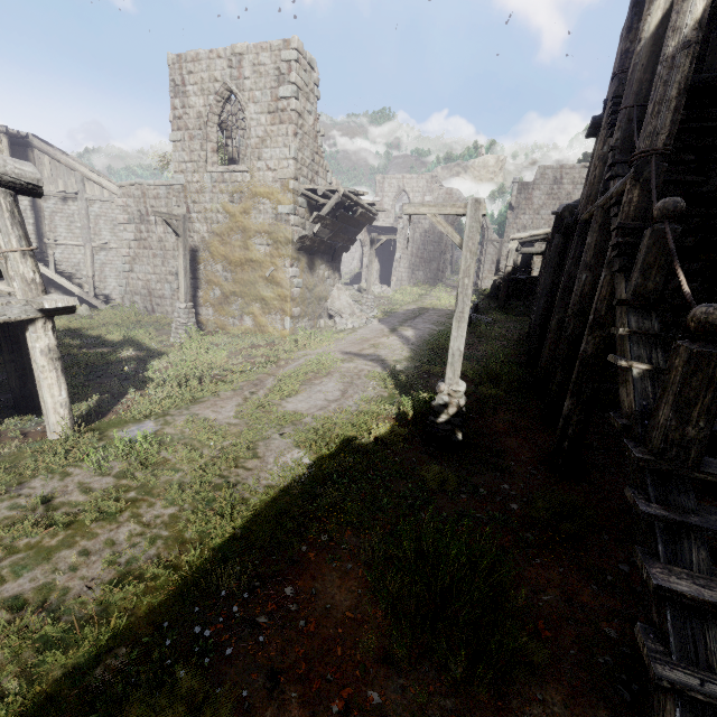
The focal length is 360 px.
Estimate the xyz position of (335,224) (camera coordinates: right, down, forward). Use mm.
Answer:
(-1040, -6063, 16234)

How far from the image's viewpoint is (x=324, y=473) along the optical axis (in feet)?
20.3

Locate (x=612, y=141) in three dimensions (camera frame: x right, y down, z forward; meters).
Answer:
(5.18, -4.42, 7.32)

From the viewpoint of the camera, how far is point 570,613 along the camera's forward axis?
12.6ft

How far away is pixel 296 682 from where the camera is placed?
3105mm

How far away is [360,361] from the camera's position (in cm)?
1268

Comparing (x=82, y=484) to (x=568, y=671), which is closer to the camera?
(x=568, y=671)

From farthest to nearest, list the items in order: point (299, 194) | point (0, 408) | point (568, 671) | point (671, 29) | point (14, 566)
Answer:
point (299, 194) → point (0, 408) → point (671, 29) → point (14, 566) → point (568, 671)

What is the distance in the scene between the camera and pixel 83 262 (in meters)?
23.4

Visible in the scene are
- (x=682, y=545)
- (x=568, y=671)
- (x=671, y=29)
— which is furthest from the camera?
(x=671, y=29)

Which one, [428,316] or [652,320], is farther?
[428,316]

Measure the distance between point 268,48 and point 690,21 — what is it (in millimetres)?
13852

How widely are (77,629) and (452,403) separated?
621 centimetres

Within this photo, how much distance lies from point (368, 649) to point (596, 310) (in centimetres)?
582

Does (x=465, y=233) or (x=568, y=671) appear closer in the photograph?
(x=568, y=671)

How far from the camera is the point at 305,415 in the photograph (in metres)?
8.02

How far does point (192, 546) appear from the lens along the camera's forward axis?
14.4ft

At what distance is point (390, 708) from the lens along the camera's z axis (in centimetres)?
296

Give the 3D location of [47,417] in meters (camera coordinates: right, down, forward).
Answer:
(-5.80, 1.10, 6.68)

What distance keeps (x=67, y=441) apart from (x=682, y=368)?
8378 mm

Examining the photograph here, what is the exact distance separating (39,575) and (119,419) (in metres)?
4.32

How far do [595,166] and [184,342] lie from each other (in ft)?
48.7

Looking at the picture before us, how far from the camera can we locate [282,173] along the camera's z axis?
14359mm
